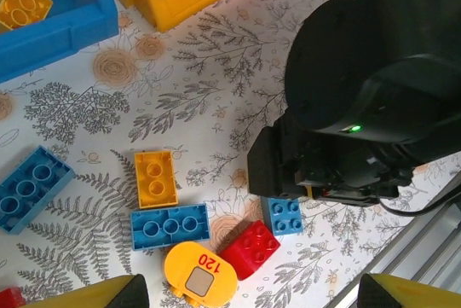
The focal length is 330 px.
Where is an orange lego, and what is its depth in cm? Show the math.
Location: (155, 177)
Edges: (153, 152), (158, 206)
Size in pixels = sqrt((158 - 153)^2 + (206 - 152)^2) = 54 px
True size ≈ 4.7 cm
Distance from the camera = focal length * true size / size in pixels = 330 * 4.7 / 54 = 28.7 cm
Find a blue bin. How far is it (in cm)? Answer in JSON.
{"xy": [83, 16], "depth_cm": 26.5}
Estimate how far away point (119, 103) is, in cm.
31.2
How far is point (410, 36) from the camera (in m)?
0.11
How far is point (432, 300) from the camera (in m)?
0.07
